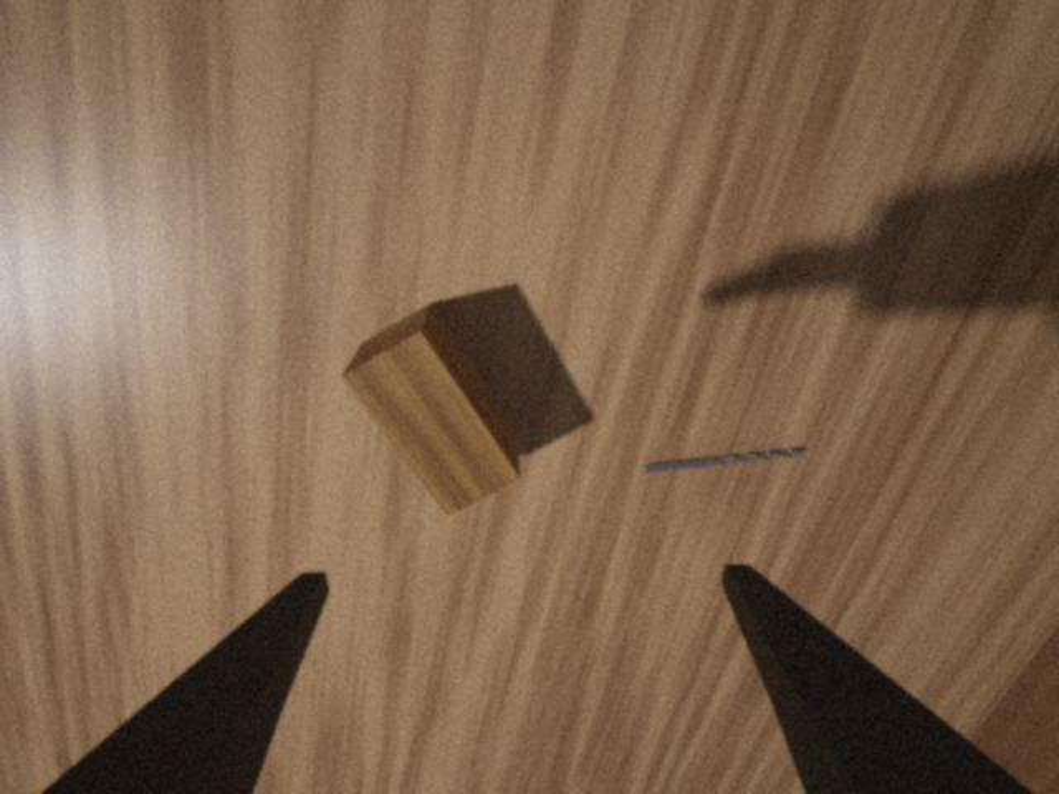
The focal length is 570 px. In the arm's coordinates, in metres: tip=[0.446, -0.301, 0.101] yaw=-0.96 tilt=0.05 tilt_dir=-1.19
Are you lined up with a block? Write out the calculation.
Block: at (436, 411)
Going straight down, the gripper lands at: (508, 360)
Gap right in the image ≈ -0.022 m
Gap up in the image ≈ -0.004 m
Image right, in the arm's axes = (cos(yaw), sin(yaw)) = (cos(-0.96), sin(-0.96)) = (0.574, -0.819)
Image up, in the arm's axes = (-sin(yaw), cos(yaw)) = (0.819, 0.574)
Move = gap right × image right + gap up × image up = -0.022 × (0.574, -0.819) + (-0.004) × (0.819, 0.574) = (-0.016, 0.016) m
Goal = tip + move = (0.446, -0.301) + (-0.016, 0.016) = (0.430, -0.285) m
Distance to move = √((-0.016)² + 0.016²) = 0.023 m
Lined up (within 0.02 m)? 0.023 ≥ 0.02, so no
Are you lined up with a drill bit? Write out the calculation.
Drill bit: at (717, 460)
Going straight down, the gripper lands at: (508, 360)
Gap right in the image ≈ 0.076 m
Gap up in the image ≈ -0.041 m
Image right, in the arm's axes = (cos(yaw), sin(yaw)) = (cos(-0.96), sin(-0.96)) = (0.574, -0.819)
Image up, in the arm's axes = (-sin(yaw), cos(yaw)) = (0.819, 0.574)
Move = gap right × image right + gap up × image up = 0.076 × (0.574, -0.819) + (-0.041) × (0.819, 0.574) = (0.010, -0.086) m
Goal = tip + move = (0.446, -0.301) + (0.010, -0.086) = (0.456, -0.387) m
Distance to move = √(0.010² + (-0.086)²) = 0.087 m
Lined up (within 0.02 m)? 0.087 ≥ 0.02, so no
